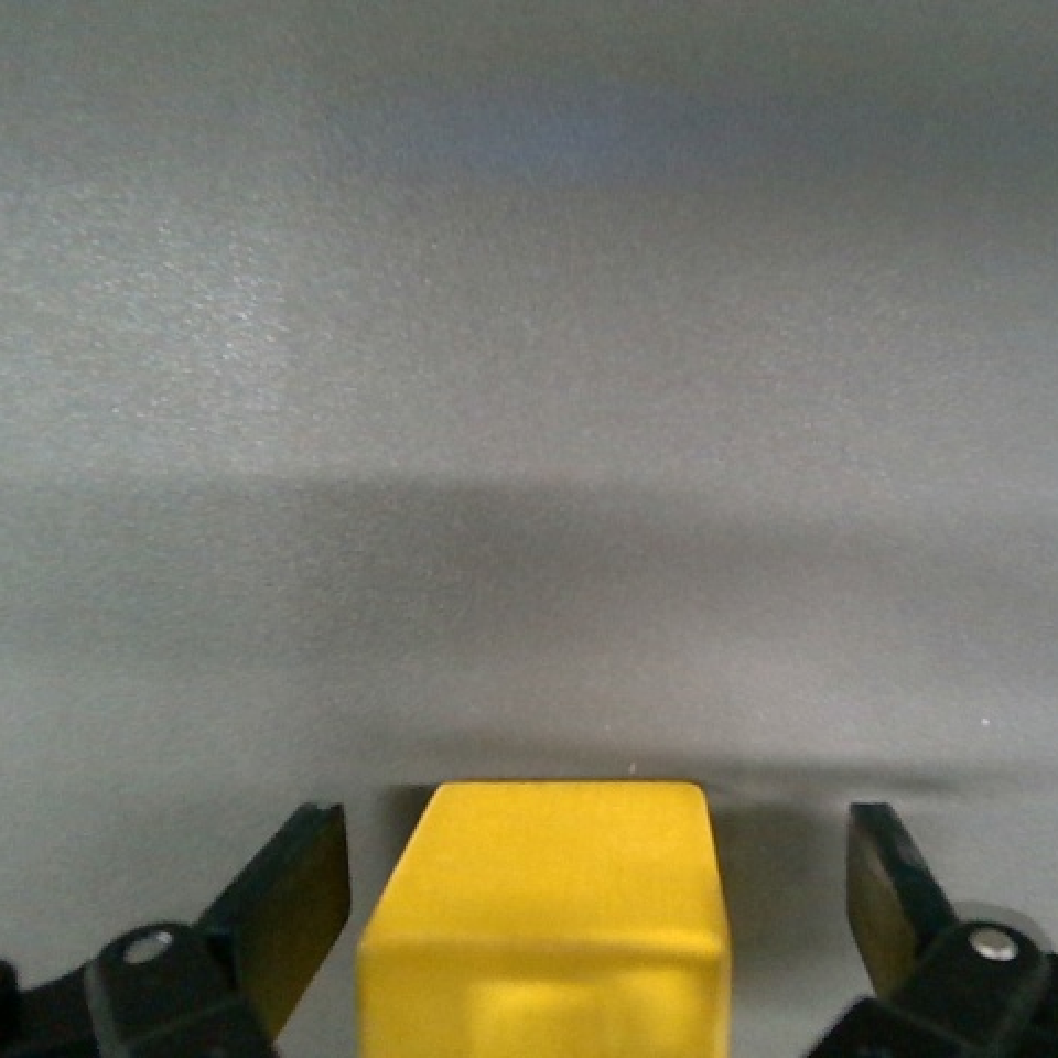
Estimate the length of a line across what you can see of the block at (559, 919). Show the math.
Real span ~ 4.8 cm
Opposite edges: (371, 919), (728, 919)
Span in the image = 728 - 371 = 357 px
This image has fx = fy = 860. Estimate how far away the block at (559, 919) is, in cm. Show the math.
Depth = focal length * real span / span in the image = 860 * 4.8 / 357 = 11.6 cm
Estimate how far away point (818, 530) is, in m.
0.154
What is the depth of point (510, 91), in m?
0.144
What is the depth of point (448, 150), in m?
0.145
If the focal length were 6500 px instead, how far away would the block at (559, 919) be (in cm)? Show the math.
Depth = focal length * real span / span in the image = 6500 * 4.8 / 357 = 87.4 cm
